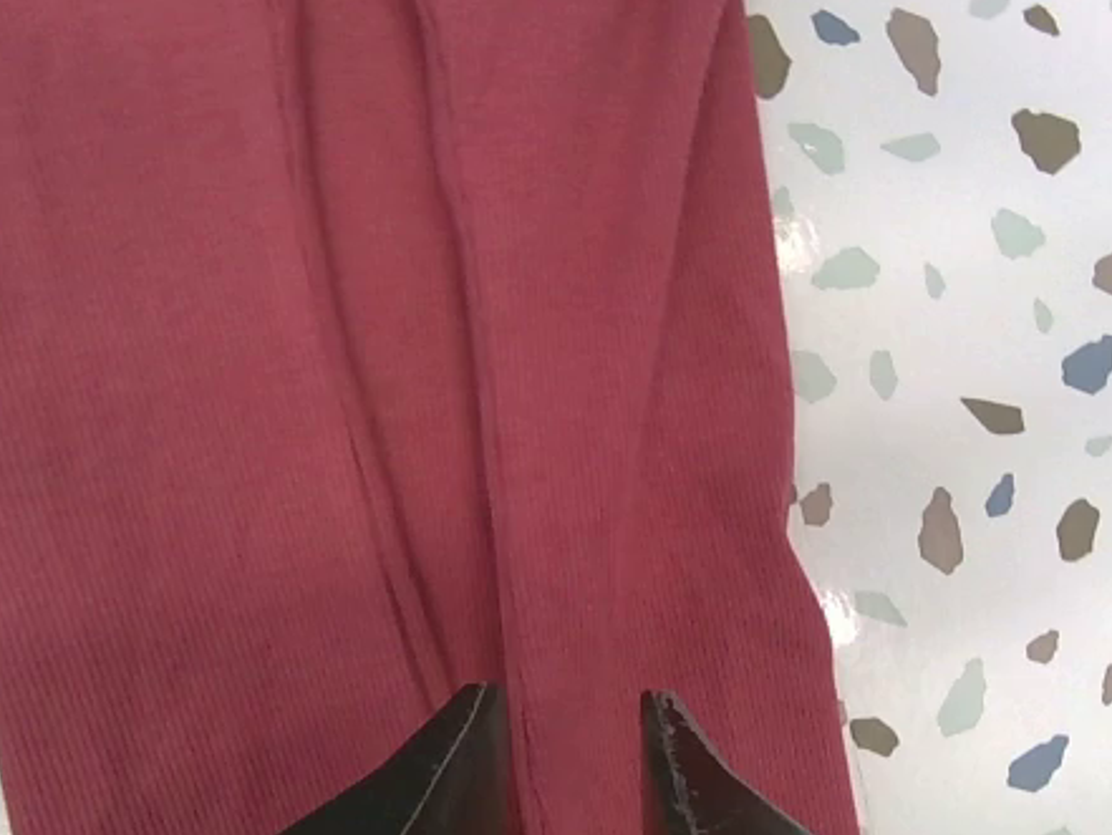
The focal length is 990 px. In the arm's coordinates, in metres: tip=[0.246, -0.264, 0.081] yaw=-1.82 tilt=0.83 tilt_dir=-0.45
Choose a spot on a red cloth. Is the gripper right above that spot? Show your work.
Red cloth: pixel (331, 271)
Where the gripper would land: (518, 653)
Error right in the picture ≈ -0.038 m
Error up in the picture ≈ 0.078 m
Picture right, in the arm's axes = (cos(yaw), sin(yaw)) = (cos(-1.82), sin(-1.82)) = (-0.247, -0.969)
Picture up, in the arm's axes = (-sin(yaw), cos(yaw)) = (0.969, -0.247)
Move = error right · picture right + error up · picture up = -0.038 · (-0.247, -0.969) + 0.078 · (0.969, -0.247) = (0.085, 0.018) m
Goal = tip + move = (0.246, -0.264) + (0.085, 0.018) = (0.331, -0.246) m
Length of the move = √(0.085² + 0.018²) = 0.087 m
Lined up (within 0.02 m)? 0.087 ≥ 0.02, so no
